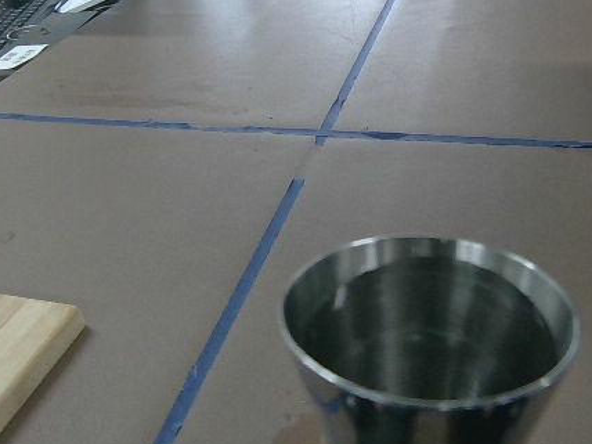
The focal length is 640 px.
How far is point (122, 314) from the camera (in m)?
0.41
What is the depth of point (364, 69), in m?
0.68
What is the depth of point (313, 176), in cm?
51.7
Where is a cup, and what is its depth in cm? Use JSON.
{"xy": [433, 346], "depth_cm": 12.6}
